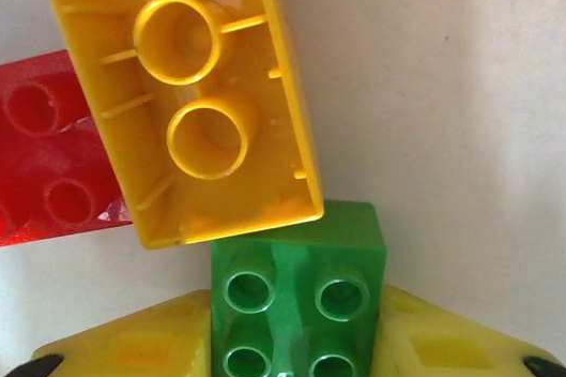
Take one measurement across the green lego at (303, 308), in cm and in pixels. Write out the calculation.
Real span ≈ 3.0 cm
Endpoints: (212, 308), (378, 308)
Span in the image = 378 − 212 = 166 px
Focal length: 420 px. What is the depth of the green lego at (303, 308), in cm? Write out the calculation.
Distance from the camera = focal length × real span ÷ span in the image = 420 × 3.0 ÷ 166 = 7.6 cm
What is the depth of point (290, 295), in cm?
7.5
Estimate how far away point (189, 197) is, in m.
0.07
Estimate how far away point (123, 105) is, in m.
0.07
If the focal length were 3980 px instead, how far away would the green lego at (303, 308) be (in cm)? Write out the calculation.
Distance from the camera = focal length × real span ÷ span in the image = 3980 × 3.0 ÷ 166 = 71.9 cm
